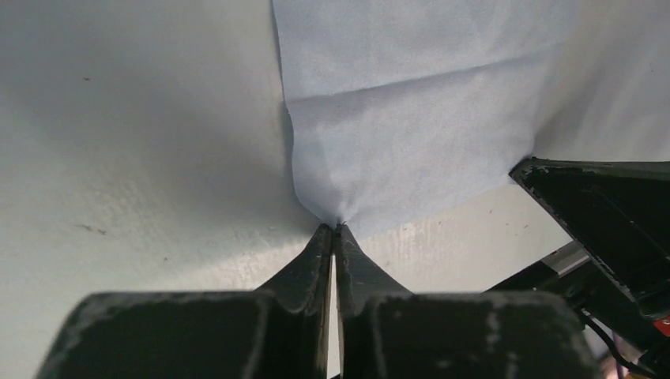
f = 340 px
the spot at pixel (489,285) distance from viewpoint = 26.3 centimetres
point-to-point distance the spot at pixel (489,285)–the spot at pixel (28,195) = 27.5 centimetres
camera-to-spot at pixel (28,195) distance = 9.4 centimetres
depth margin the spot at pixel (539,198) over the spot at pixel (457,50) = 5.2 centimetres
depth to the spot at pixel (77,167) = 9.6 centimetres
the spot at pixel (471,104) behind the spot at pixel (84,200) (depth) = 5.3 centimetres
